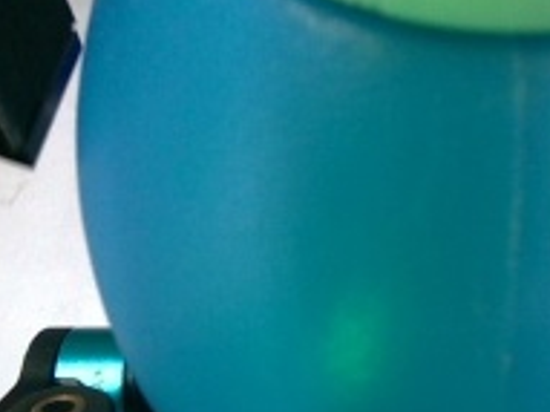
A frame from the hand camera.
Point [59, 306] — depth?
321 millimeters

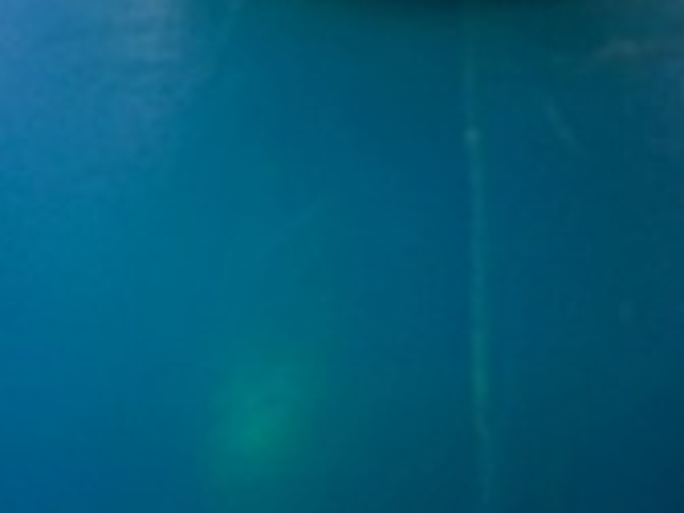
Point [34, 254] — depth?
63 millimeters

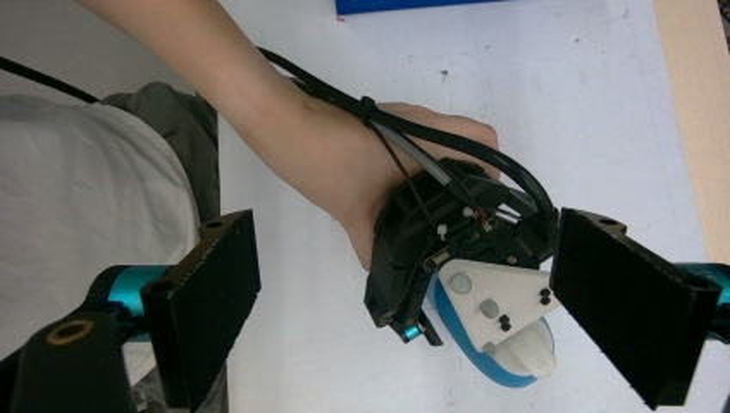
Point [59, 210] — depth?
327 millimeters

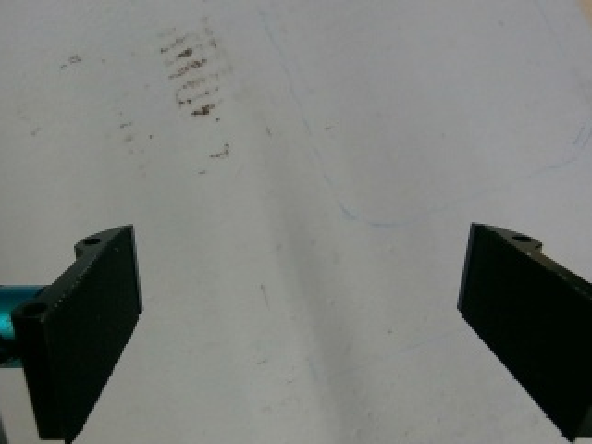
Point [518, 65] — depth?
283 millimeters

